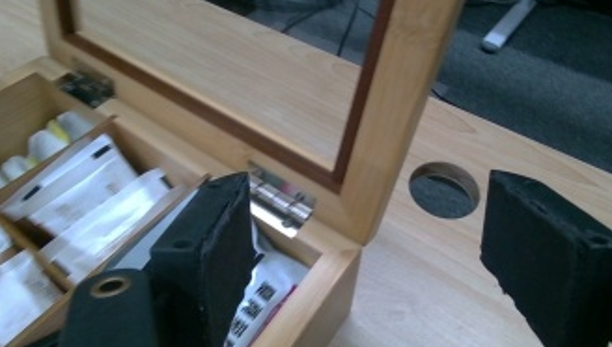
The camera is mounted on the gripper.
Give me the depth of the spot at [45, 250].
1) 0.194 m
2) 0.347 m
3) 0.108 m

1

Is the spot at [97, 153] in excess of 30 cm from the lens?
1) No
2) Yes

1

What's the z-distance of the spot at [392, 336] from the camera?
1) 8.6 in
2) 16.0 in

1

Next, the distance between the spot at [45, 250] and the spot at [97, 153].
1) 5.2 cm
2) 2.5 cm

1

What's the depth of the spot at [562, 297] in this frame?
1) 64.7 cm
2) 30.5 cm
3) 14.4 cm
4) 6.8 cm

4

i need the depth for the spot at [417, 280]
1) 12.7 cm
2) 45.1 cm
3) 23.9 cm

3

